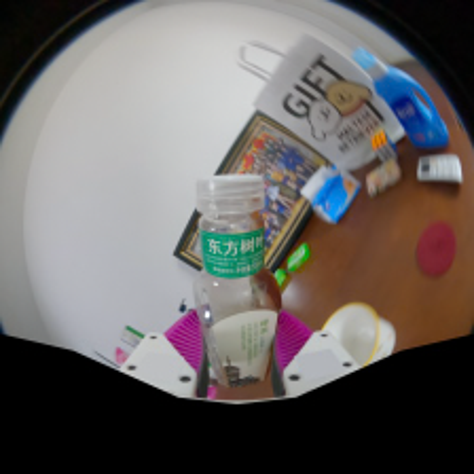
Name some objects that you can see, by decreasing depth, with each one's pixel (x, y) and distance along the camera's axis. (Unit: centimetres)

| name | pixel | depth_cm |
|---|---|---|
| framed picture | [265, 149] | 56.4 |
| green plastic object | [280, 276] | 55.5 |
| green plastic object | [301, 254] | 49.4 |
| blue white tissue pack | [331, 191] | 41.5 |

